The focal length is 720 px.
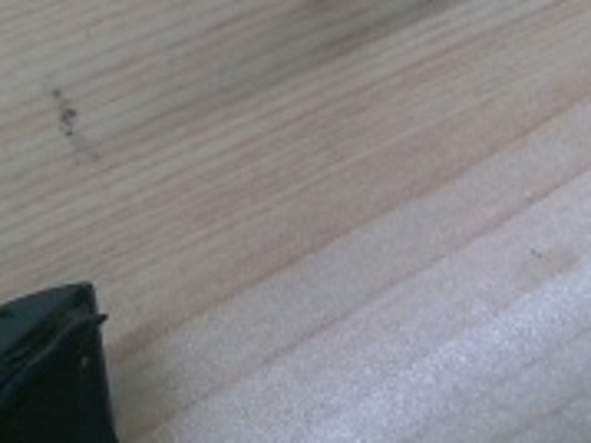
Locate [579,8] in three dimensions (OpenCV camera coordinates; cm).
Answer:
(4.9, -3.7, 12.2)

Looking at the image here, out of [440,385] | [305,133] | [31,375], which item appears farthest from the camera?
[305,133]

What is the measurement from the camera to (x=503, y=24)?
0.402 ft

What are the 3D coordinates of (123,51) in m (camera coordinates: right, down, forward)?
(-0.029, -0.029, 0.129)

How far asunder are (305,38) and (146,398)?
0.212ft

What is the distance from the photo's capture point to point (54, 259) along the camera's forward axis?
113 millimetres

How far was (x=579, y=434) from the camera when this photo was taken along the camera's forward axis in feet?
0.301

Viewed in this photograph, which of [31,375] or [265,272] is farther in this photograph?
[265,272]

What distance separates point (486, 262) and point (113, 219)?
5.8 centimetres

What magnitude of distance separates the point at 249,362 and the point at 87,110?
5.2cm

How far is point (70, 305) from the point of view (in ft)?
0.268

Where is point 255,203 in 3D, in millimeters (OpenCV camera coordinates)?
(-6, -3, 113)

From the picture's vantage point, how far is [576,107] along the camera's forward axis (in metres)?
0.114

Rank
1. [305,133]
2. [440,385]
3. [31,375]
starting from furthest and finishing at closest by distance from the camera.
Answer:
[305,133] > [440,385] > [31,375]

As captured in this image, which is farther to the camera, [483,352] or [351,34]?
[351,34]

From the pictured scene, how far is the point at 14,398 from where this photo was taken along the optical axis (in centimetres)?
6.9

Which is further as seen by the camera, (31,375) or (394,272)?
(394,272)

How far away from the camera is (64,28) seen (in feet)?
0.437

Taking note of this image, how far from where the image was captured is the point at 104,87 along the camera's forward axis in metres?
0.127

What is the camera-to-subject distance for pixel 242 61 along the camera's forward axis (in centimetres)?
12.5

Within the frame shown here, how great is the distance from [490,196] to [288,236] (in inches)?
1.24

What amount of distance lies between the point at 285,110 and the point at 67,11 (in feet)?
0.148
